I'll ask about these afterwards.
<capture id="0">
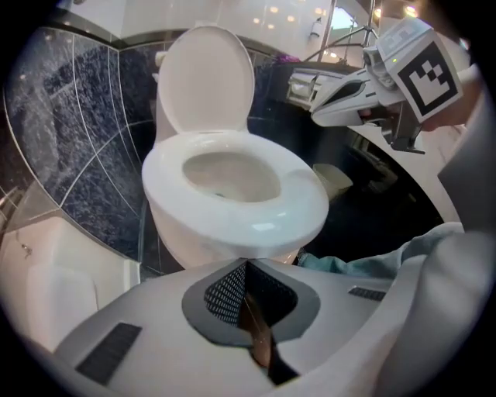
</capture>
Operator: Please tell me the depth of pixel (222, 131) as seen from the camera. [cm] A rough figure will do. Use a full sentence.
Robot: The z-distance from the camera to pixel (222, 131) is 43 centimetres.
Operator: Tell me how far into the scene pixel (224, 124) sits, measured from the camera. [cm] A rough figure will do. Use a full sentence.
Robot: The depth of pixel (224, 124) is 42 centimetres.
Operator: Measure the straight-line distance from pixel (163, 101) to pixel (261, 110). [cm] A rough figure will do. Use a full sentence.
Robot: distance from pixel (163, 101) to pixel (261, 110) is roughly 60 centimetres
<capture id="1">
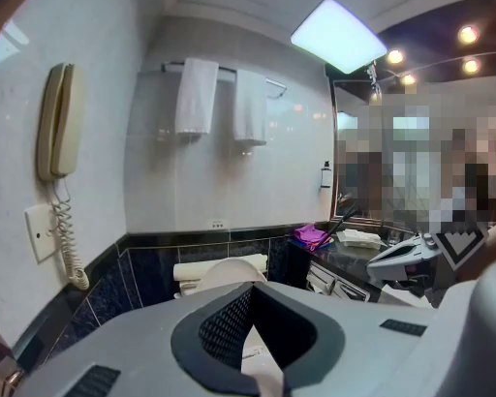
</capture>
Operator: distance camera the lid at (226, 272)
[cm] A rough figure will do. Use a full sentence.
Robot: In camera coordinates, the lid at (226, 272) has a depth of 49 centimetres.
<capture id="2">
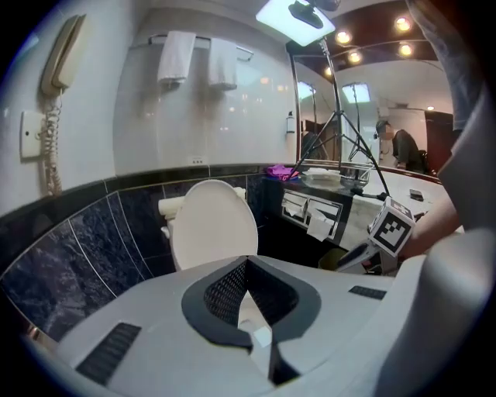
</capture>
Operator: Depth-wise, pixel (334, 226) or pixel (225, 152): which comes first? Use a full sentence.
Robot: For pixel (334, 226) versus pixel (225, 152), closer to the camera is pixel (334, 226).
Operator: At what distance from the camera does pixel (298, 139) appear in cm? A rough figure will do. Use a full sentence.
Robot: Seen from the camera, pixel (298, 139) lies at a depth of 86 centimetres.
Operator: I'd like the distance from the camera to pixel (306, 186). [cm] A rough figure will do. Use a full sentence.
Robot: The camera is separated from pixel (306, 186) by 52 centimetres.
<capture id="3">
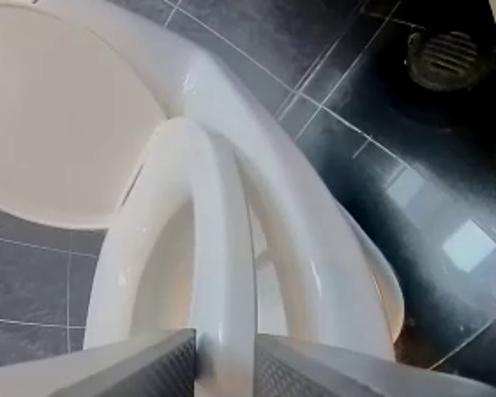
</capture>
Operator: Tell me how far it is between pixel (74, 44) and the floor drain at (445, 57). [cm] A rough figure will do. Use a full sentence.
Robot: The distance separating pixel (74, 44) and the floor drain at (445, 57) is roughly 70 centimetres.
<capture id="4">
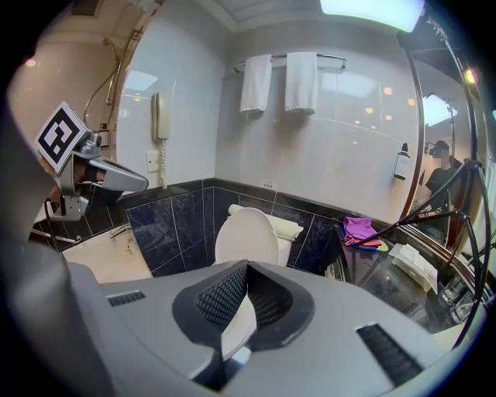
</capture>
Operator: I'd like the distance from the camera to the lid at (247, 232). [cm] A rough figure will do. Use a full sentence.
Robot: The camera sees the lid at (247, 232) at a depth of 55 centimetres.
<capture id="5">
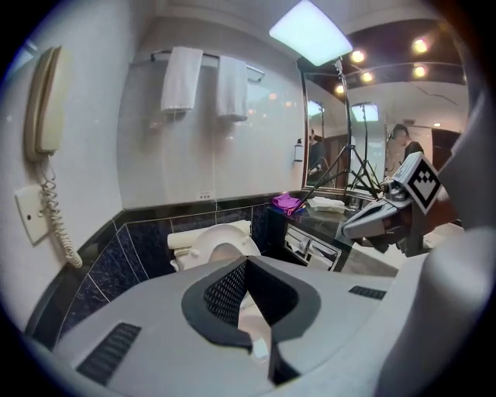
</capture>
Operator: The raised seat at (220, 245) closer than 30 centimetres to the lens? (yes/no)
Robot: No.
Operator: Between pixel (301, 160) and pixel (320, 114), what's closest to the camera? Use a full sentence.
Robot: Between pixel (301, 160) and pixel (320, 114), the one more in the foreground is pixel (301, 160).
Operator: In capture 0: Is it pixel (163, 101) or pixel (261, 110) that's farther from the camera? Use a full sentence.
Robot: For pixel (163, 101) versus pixel (261, 110), the deeper object is pixel (261, 110).
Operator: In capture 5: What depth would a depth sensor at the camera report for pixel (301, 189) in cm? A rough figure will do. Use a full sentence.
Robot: The distance between the lens and pixel (301, 189) is 93 centimetres.
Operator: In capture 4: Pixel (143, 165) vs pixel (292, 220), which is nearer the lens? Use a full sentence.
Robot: Of pixel (143, 165) and pixel (292, 220), the shallower in depth is pixel (143, 165).
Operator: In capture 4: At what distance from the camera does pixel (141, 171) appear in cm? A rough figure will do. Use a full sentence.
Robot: As far as I can tell, pixel (141, 171) is 39 centimetres from the camera.
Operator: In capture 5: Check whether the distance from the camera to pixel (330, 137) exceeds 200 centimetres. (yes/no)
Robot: No.
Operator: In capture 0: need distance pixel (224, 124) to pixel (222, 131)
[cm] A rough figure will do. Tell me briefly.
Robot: Straight-line distance, pixel (224, 124) to pixel (222, 131): 3 centimetres.
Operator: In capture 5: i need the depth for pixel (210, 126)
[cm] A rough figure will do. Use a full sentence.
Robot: As far as I can tell, pixel (210, 126) is 51 centimetres from the camera.
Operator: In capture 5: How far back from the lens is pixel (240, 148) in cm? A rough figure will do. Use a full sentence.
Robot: Pixel (240, 148) is at a depth of 60 centimetres.
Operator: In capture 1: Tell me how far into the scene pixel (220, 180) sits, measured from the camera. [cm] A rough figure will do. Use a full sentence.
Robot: Looking through the camera, pixel (220, 180) is about 65 centimetres away.
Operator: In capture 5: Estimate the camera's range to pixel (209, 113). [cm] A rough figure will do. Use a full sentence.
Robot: The photo places pixel (209, 113) at a depth of 49 centimetres.
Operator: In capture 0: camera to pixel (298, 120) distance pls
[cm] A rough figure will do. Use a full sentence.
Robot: In camera coordinates, pixel (298, 120) has a depth of 75 centimetres.
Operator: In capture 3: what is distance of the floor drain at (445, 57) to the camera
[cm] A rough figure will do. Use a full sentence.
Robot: From where the picture was taken, the floor drain at (445, 57) is about 48 centimetres away.
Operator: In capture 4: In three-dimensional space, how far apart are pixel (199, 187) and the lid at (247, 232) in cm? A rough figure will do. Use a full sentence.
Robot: The actual distance between pixel (199, 187) and the lid at (247, 232) is close to 43 centimetres.
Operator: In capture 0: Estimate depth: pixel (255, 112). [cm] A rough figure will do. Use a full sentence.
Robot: The distance between the lens and pixel (255, 112) is 68 centimetres.
